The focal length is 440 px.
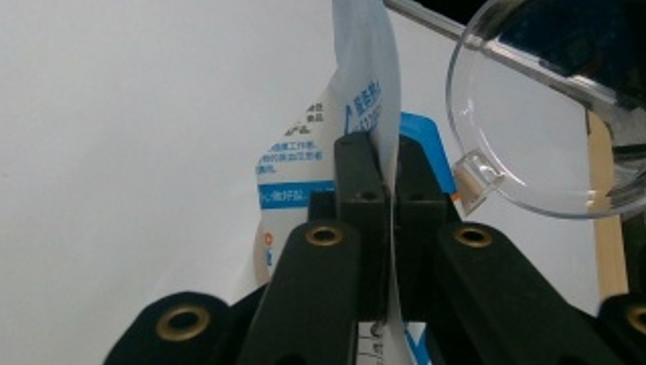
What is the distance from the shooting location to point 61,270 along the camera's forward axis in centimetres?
20.8

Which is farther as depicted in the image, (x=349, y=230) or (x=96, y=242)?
(x=96, y=242)

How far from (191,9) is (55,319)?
8.72 inches

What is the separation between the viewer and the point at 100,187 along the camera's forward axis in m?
0.233

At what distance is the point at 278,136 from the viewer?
280 mm

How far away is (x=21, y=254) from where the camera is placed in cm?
20.7

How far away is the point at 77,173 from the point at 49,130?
3.1cm

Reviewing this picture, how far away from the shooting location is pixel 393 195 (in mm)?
91

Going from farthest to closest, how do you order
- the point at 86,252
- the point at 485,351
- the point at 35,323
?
the point at 86,252
the point at 35,323
the point at 485,351

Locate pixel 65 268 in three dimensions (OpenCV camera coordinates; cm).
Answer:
(-12.0, 4.0, 20.9)

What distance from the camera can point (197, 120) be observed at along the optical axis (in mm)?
271

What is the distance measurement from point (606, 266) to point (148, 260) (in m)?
0.310

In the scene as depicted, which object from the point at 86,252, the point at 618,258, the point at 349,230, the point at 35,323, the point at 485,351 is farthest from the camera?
the point at 618,258

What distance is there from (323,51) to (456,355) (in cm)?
29.2

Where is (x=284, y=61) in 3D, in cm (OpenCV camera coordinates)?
(-2.7, -8.7, 31.6)

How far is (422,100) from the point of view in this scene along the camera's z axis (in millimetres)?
336

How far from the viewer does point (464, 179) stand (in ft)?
0.566

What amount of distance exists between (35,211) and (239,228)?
9.8cm

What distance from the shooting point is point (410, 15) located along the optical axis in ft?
1.286

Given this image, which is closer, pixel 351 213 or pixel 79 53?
pixel 351 213

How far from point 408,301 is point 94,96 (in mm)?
240

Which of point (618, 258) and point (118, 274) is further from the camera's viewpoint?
point (618, 258)

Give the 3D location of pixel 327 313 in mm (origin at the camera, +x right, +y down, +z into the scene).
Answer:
(1, 18, 60)
